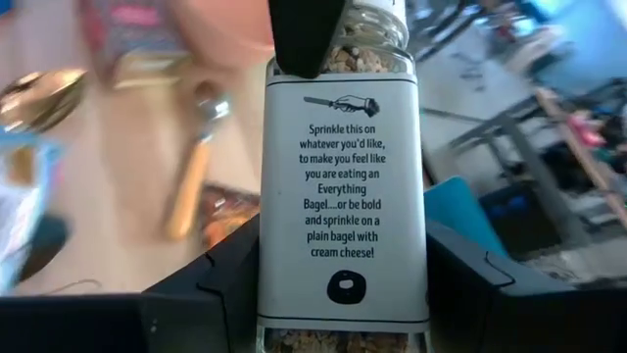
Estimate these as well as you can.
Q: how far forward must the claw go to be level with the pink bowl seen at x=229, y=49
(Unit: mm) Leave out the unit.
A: 260
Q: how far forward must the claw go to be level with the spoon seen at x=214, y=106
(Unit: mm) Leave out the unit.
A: 257
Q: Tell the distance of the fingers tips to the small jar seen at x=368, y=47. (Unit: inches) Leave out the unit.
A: 2.3
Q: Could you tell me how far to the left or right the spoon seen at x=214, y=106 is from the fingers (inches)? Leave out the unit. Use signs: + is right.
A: -4.7
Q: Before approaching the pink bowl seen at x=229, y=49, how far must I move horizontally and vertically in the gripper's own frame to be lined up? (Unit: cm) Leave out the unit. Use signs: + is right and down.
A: [-9.7, -6.1]
